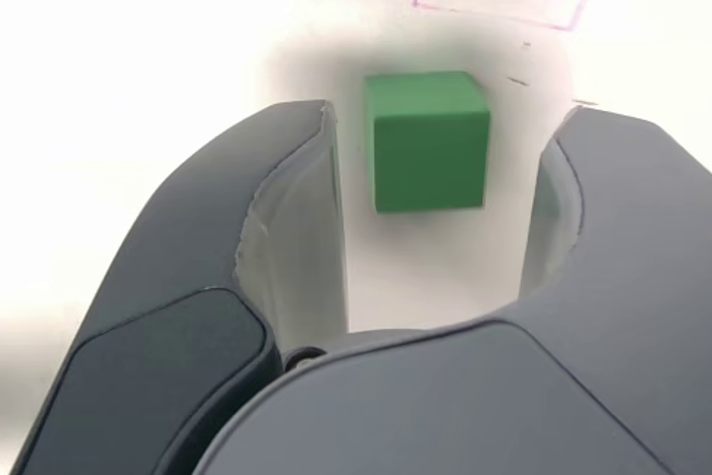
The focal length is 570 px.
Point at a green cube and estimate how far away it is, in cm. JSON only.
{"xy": [427, 120], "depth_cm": 19.2}
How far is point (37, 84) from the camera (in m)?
0.224
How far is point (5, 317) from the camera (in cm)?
28.2
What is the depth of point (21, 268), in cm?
26.7
